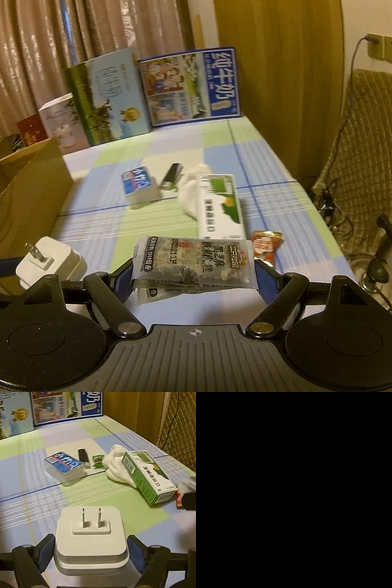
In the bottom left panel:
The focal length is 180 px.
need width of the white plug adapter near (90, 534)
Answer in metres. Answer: 0.053 m
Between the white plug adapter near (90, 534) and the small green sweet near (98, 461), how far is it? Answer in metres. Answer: 0.297 m
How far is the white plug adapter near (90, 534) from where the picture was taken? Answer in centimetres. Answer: 13.7 cm
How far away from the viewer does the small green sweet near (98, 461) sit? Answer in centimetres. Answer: 41.3 cm
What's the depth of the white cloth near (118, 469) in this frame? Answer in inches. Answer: 14.0 in
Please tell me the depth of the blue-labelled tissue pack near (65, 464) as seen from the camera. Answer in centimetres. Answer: 36.9 cm
